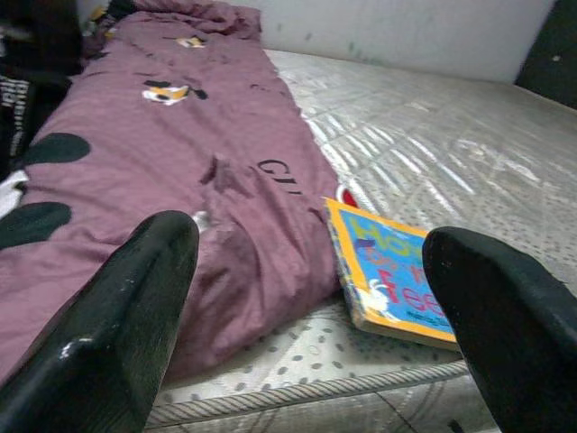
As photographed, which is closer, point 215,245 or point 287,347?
point 215,245

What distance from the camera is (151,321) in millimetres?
68

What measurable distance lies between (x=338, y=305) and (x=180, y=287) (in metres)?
0.285

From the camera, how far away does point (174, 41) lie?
3.458 feet

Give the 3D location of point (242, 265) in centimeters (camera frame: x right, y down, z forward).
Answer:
(-3.5, 3.7, 27.4)

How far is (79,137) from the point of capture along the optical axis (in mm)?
510

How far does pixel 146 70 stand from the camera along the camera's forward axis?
0.810 m

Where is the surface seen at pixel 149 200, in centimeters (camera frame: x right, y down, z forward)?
(-15.3, -1.7, 39.8)

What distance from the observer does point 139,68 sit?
0.816m

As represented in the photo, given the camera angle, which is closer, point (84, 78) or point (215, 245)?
point (215, 245)

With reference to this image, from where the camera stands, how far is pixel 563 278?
1.536ft

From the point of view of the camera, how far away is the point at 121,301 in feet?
0.199

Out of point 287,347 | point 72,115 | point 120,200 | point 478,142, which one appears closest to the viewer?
point 287,347

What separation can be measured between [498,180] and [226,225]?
2.038ft

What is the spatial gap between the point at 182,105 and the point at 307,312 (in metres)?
0.509

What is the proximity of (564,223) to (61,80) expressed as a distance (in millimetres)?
1153

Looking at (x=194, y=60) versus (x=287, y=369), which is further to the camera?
(x=194, y=60)

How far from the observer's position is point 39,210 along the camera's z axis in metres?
0.364

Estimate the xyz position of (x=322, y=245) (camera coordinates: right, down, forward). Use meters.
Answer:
(0.031, 0.028, 0.351)

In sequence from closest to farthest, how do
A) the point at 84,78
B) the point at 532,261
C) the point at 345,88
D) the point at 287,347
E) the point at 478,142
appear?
the point at 532,261
the point at 287,347
the point at 84,78
the point at 478,142
the point at 345,88

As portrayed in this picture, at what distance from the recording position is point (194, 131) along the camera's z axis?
58.9cm

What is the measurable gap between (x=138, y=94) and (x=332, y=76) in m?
0.708

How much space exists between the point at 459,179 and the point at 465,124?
418 millimetres
